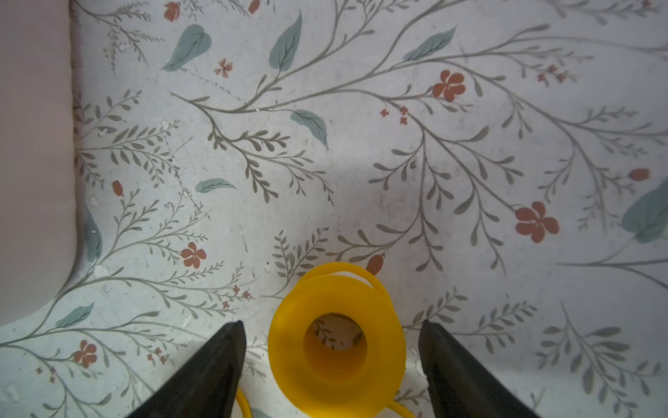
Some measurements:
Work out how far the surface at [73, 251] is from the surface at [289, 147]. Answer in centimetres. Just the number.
13.9
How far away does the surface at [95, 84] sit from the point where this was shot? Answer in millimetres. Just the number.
146
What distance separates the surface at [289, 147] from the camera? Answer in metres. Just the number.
0.130
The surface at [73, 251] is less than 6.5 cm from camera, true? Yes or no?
No
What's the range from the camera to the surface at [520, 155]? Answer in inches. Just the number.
4.6
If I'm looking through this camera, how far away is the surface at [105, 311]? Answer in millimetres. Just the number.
139
